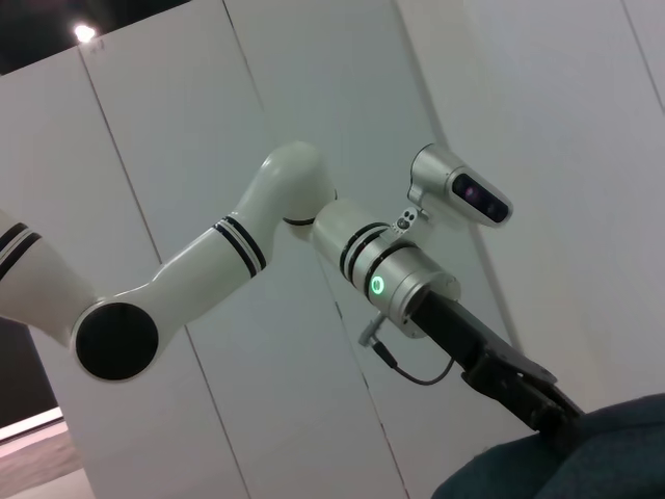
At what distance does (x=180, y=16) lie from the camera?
145.9cm

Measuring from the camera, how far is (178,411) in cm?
148.7

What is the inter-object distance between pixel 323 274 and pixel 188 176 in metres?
0.390

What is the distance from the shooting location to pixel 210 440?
4.871ft

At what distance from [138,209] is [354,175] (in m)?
0.514

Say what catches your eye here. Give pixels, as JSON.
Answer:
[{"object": "bag", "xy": [561, 457]}]

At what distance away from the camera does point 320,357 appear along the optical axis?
4.766 feet

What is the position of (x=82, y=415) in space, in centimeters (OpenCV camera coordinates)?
(-61.0, 38.9, 150.8)

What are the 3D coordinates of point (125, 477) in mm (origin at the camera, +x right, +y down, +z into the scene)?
(-507, 536, 1504)

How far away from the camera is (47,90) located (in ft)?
4.873

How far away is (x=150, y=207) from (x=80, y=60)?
37.8cm

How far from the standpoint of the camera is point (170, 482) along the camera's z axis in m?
1.496

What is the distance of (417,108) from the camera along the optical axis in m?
1.413

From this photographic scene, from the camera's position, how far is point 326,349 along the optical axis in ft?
4.762

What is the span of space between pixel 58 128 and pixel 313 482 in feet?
3.332
